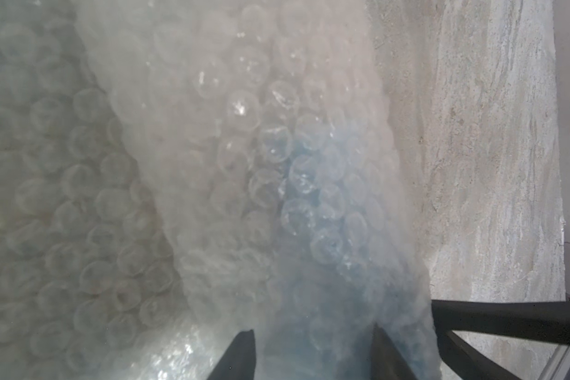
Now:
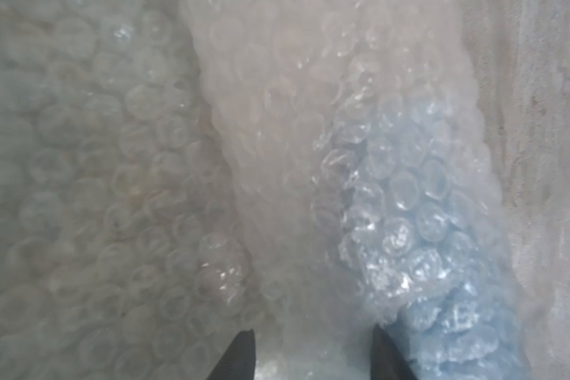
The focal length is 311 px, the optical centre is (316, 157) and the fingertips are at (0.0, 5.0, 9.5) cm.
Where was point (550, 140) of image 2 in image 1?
[467, 148]
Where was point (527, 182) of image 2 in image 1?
[446, 187]
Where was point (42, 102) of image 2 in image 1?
out of view
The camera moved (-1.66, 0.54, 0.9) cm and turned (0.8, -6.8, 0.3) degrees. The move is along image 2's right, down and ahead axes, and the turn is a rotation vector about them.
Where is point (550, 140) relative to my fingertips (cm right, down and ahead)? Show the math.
Same point in image 1: (467, 148)
Lens distortion: small
Corrected for the turn = (467, 148) rotated by (-0.8, 6.8, -0.3) degrees = (516, 151)
Parallax in x = 516 - 550 = -34 px
Pixels from centre = 516 - 316 = 200 px
Depth = (focal length * move right - pixels from centre * move ahead) / parallax = (311 * (-1.66) - 200 * 0.9) / (-34) = (-516.26 - 180) / (-34) = -696.26 / (-34) = 20.5 cm
Right of the camera = (x - centre x) * depth / focal length = (550 - 316) * 20.5 / 311 = 15.4 cm
Down from the camera = (y - centre y) * depth / focal length = (140 - 157) * 20.5 / 311 = -1.1 cm
From the fingertips = (right, down, depth) - fingertips = (15.4, -1.1, 20.5) - (0.0, 5.0, 9.5) = (15.4, -6.1, 11.0) cm
If I closed now, would that point be between the fingertips? no
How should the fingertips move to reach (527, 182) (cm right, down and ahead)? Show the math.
Same point in image 1: (446, 187)
Lens distortion: small
Corrected for the turn = (446, 187) rotated by (-0.8, 6.8, -0.3) degrees = (492, 193)
Parallax in x = 492 - 527 = -35 px
Pixels from centre = 492 - 316 = 176 px
Depth = (focal length * move right - pixels from centre * move ahead) / parallax = (311 * (-1.66) - 176 * 0.9) / (-35) = (-516.26 - 158.4) / (-35) = -674.66 / (-35) = 19.3 cm
Right of the camera ≈ 13.2 cm
Down from the camera ≈ 1.4 cm
From the fingertips = (right, down, depth) - fingertips = (13.2, 1.4, 19.3) - (0.0, 5.0, 9.5) = (13.2, -3.6, 9.8) cm
If I closed now, would that point be between the fingertips? no
